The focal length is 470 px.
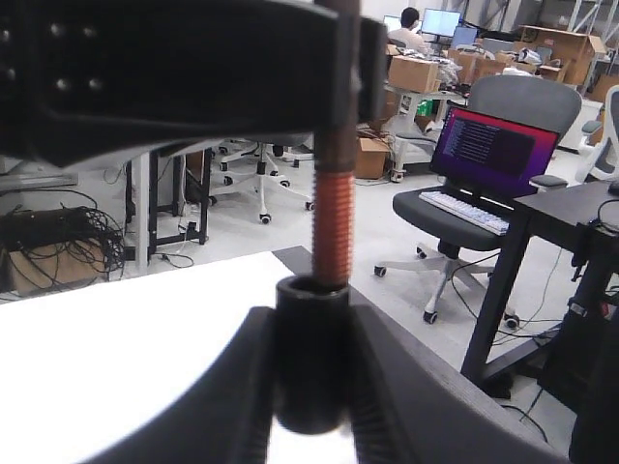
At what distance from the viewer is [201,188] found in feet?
7.303

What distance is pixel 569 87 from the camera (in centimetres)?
176.4

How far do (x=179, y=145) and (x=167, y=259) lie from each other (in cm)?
206.2

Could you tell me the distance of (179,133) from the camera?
99 millimetres

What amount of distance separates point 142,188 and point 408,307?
1.177m

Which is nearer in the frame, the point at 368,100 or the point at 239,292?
the point at 368,100

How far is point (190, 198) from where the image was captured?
8.068ft

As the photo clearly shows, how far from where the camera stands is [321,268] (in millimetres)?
105

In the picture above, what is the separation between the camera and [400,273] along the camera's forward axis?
225.2 cm

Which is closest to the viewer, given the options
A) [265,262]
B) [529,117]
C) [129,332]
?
[129,332]

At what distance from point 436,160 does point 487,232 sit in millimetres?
605

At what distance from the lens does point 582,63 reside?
12.188ft

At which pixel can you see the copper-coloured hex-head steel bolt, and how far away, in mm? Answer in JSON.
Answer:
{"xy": [333, 227], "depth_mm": 101}

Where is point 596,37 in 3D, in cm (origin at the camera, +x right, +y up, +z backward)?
(225.9, 136.2, -377.0)

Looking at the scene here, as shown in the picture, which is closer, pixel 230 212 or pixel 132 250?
pixel 132 250

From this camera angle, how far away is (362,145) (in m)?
3.253

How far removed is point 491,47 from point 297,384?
422.0 centimetres

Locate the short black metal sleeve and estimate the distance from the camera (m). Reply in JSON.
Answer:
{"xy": [311, 388], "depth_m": 0.104}

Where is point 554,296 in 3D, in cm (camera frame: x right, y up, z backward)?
(115.6, -40.8, -225.8)
